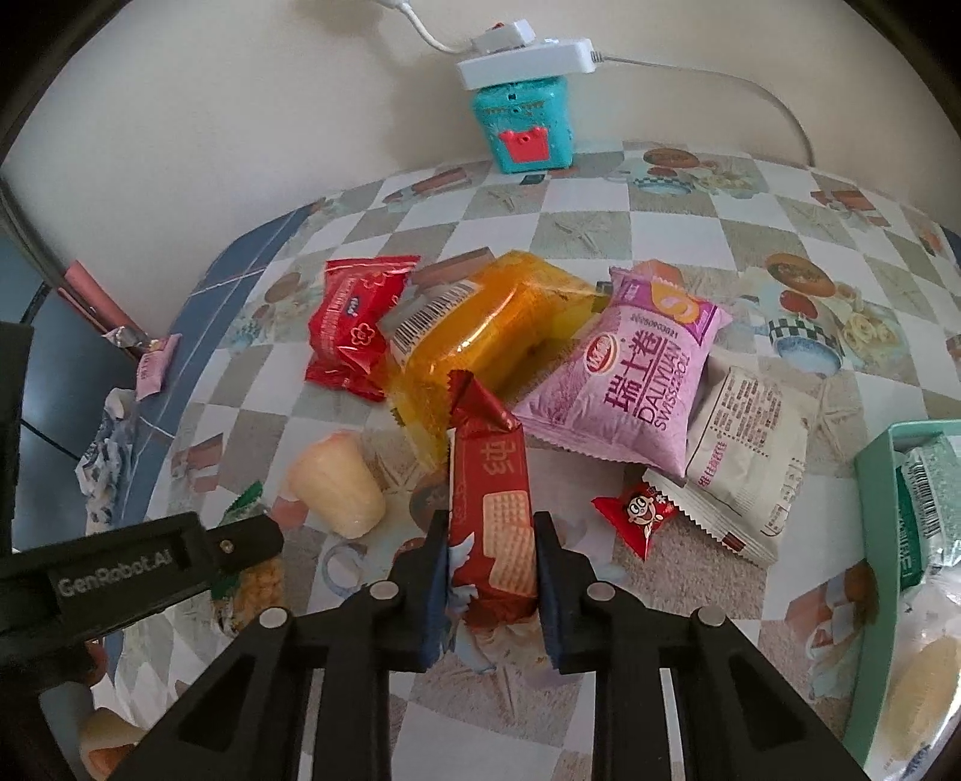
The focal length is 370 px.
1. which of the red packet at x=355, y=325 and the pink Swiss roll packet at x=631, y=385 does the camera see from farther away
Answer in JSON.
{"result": "red packet"}
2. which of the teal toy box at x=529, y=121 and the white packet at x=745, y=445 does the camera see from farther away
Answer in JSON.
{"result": "teal toy box"}
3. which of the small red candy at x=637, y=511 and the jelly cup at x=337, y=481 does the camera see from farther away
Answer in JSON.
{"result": "jelly cup"}
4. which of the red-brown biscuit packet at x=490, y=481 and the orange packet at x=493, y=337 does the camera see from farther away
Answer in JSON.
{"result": "orange packet"}
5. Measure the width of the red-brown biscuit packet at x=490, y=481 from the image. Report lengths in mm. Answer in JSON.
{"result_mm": 24}
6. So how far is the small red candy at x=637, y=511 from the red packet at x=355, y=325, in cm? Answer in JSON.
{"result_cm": 16.0}
